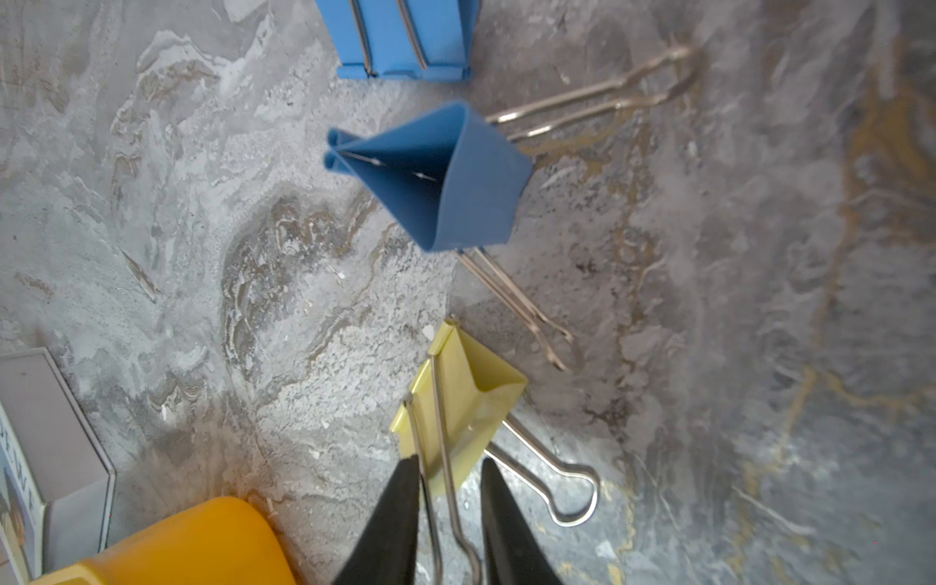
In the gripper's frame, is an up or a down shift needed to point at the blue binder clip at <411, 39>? up
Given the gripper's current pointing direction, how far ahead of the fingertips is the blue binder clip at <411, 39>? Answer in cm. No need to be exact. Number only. 6
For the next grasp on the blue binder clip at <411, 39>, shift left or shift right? left
